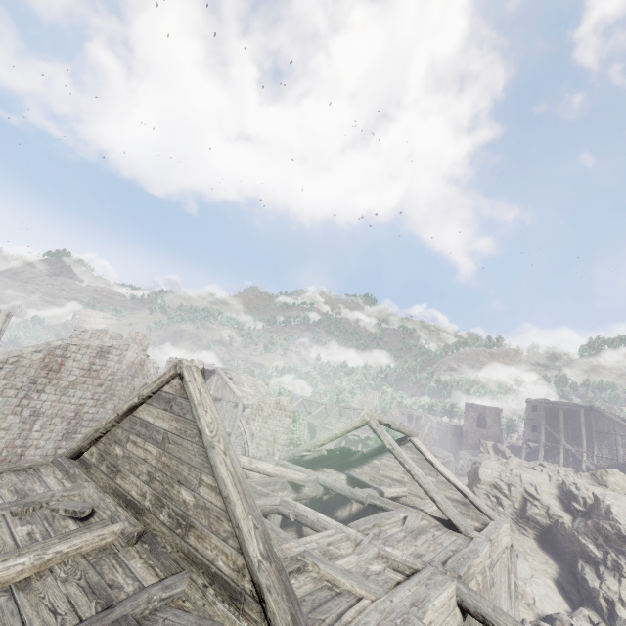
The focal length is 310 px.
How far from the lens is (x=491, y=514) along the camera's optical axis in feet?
44.7

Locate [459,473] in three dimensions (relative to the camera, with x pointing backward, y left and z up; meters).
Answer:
(-44.59, -20.83, -22.92)

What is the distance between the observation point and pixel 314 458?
1481 centimetres

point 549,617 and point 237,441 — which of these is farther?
point 237,441

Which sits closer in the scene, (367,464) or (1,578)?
(1,578)

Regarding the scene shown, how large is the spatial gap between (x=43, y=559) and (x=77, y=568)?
0.53m

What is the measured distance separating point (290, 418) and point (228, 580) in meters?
13.7

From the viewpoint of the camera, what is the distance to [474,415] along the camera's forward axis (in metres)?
58.5

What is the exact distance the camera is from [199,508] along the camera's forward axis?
521 cm

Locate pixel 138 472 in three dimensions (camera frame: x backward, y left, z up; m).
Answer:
(-6.58, 3.67, -3.36)

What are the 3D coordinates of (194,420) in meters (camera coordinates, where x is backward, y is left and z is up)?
(-6.08, 2.31, -2.08)

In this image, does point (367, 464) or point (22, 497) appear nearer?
point (22, 497)

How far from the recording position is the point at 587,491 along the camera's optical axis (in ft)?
61.4

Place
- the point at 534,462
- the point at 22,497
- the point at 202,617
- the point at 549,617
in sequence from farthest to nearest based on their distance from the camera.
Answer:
1. the point at 534,462
2. the point at 549,617
3. the point at 22,497
4. the point at 202,617

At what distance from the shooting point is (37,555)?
4.76 metres

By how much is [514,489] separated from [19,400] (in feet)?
107

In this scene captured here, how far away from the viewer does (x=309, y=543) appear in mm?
6957

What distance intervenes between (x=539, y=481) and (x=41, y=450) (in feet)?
108

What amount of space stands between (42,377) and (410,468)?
896 inches

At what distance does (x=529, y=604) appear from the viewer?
15203mm

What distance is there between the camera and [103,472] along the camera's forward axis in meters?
7.44

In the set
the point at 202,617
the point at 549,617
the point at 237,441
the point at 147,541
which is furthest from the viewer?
the point at 237,441

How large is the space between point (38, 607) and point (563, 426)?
5532 centimetres
